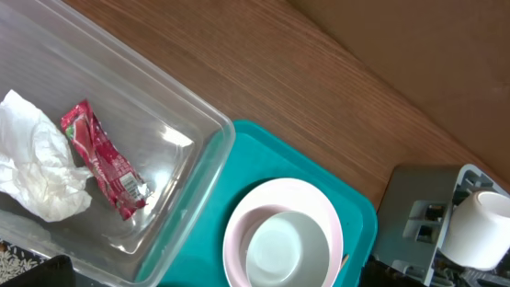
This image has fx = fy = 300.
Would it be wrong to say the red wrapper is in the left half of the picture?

no

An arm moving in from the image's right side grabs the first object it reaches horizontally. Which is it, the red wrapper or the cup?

the cup

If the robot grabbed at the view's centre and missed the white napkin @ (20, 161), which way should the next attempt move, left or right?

left

